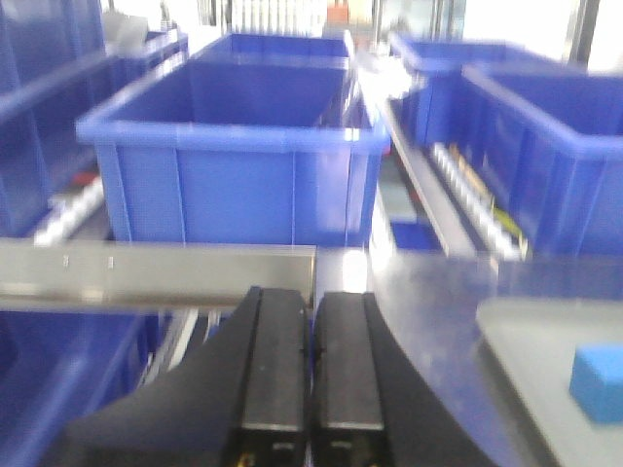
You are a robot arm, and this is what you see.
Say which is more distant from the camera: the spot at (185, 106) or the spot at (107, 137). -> The spot at (185, 106).
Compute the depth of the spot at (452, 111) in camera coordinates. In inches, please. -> About 38.9 inches.
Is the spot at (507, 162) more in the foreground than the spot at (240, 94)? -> Yes.
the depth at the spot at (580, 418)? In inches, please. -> About 12.2 inches.
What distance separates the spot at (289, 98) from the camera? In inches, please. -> About 37.5 inches.
